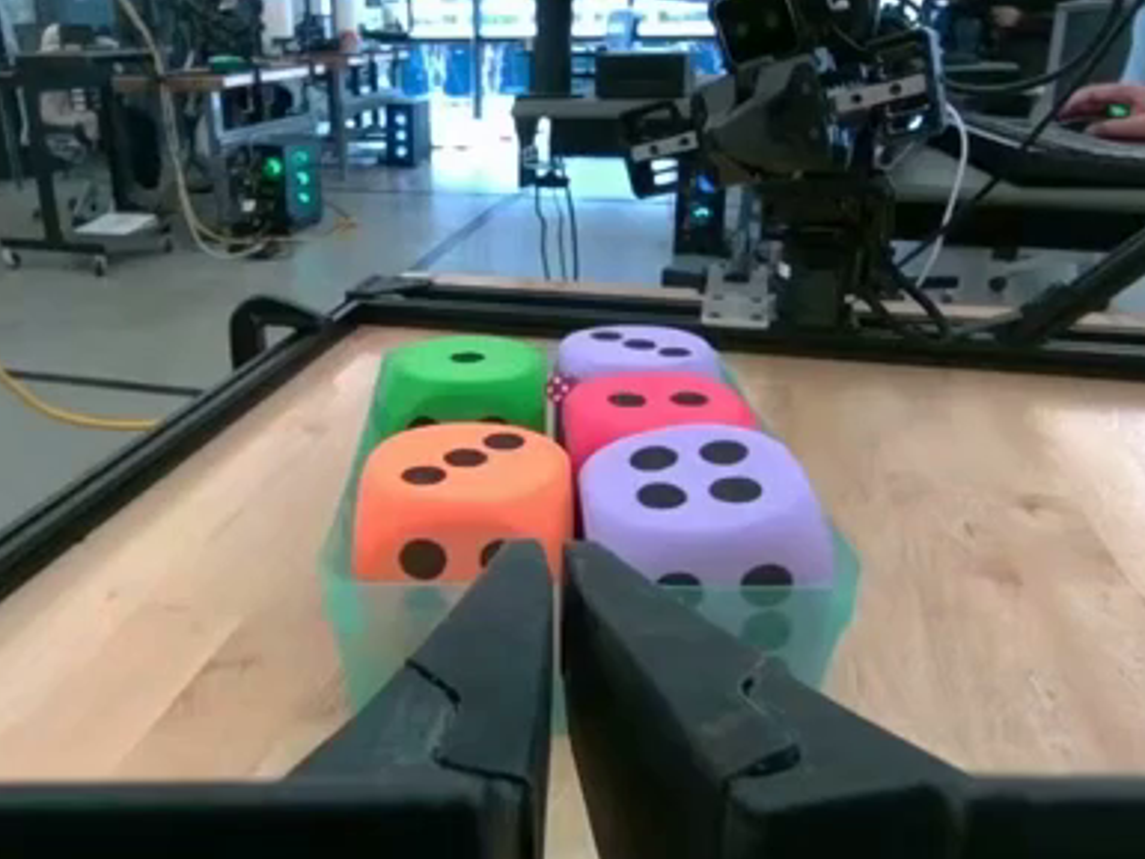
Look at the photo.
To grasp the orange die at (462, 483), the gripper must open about 8cm.
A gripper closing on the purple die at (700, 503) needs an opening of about 8cm.
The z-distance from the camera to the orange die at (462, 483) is 35cm.
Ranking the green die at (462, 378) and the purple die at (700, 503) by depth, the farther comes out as the green die.
